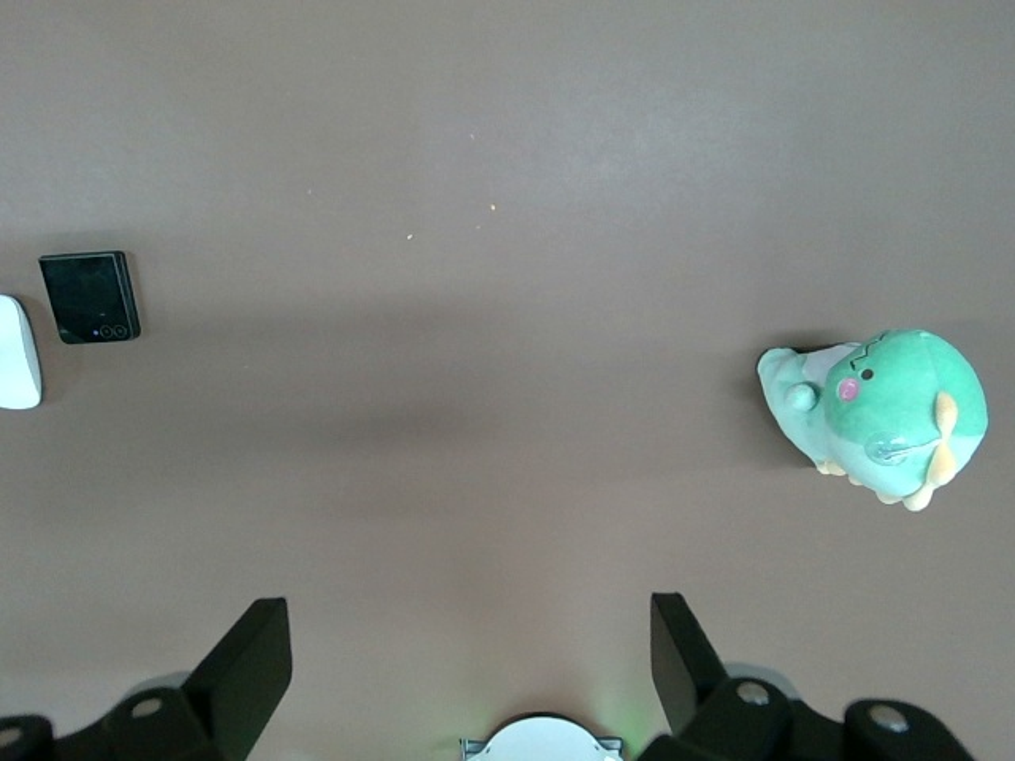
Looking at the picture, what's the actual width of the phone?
76 mm.

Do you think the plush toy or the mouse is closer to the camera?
The plush toy.

